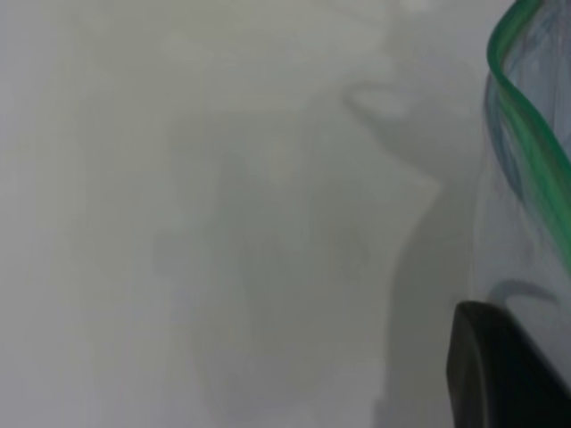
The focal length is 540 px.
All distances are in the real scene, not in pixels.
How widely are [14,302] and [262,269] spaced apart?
0.141 metres

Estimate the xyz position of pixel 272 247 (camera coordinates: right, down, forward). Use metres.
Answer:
(-0.011, 0.016, 0.315)

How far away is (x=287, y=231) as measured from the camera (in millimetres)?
318

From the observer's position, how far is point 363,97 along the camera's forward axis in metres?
0.350

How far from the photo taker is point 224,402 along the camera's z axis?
0.280 m

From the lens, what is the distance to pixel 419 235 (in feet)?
1.007

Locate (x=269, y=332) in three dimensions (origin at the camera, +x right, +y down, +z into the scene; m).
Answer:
(-0.012, 0.060, 0.295)

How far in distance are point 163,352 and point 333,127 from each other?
0.168 metres

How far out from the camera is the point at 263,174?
1.102ft

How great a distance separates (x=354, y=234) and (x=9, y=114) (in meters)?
0.245

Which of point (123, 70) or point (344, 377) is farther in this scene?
point (123, 70)

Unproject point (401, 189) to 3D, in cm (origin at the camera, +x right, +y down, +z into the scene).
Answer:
(6.5, -1.8, 32.1)

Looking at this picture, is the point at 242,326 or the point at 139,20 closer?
the point at 242,326

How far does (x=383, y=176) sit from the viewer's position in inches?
12.81

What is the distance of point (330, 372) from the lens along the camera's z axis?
0.283 meters

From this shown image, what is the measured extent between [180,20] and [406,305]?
0.255m

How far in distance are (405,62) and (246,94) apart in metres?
0.105

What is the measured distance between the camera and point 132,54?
382 mm

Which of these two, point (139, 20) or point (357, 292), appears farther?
point (139, 20)

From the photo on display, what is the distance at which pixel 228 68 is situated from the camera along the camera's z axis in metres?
0.371

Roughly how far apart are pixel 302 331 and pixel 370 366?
0.040 meters
